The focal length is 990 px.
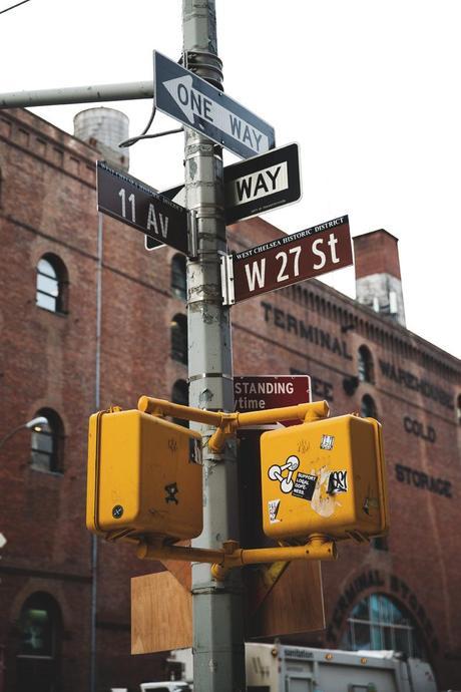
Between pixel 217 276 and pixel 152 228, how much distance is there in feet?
1.45

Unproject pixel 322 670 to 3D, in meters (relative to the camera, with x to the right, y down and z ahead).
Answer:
(1.92, 6.79, 20.80)

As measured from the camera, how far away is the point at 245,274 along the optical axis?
5.33m

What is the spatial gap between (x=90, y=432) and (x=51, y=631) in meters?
21.8

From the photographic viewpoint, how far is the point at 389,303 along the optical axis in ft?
159

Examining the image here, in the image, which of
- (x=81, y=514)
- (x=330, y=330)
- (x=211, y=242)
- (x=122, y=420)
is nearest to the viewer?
(x=122, y=420)

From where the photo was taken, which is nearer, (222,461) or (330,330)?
(222,461)

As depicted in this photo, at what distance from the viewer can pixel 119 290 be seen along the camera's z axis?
2906cm

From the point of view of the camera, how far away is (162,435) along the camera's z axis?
4.13 metres

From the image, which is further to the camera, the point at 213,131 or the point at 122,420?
the point at 213,131

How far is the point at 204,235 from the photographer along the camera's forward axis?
542 cm

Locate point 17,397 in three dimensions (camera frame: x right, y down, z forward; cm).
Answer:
(-537, 130, 2503)

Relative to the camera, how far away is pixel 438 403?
46.3 metres

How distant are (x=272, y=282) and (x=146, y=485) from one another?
1.76 meters

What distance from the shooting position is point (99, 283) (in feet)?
93.2

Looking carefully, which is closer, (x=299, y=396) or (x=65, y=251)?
(x=299, y=396)

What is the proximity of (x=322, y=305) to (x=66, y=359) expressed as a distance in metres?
15.3

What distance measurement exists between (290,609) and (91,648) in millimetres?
21474

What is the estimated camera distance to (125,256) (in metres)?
29.7

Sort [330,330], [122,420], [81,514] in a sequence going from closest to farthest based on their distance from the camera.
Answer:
[122,420] → [81,514] → [330,330]

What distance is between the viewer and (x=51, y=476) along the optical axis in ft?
82.8

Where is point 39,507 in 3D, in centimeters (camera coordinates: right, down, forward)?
(-476, 404, 2478)

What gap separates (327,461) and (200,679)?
117 cm
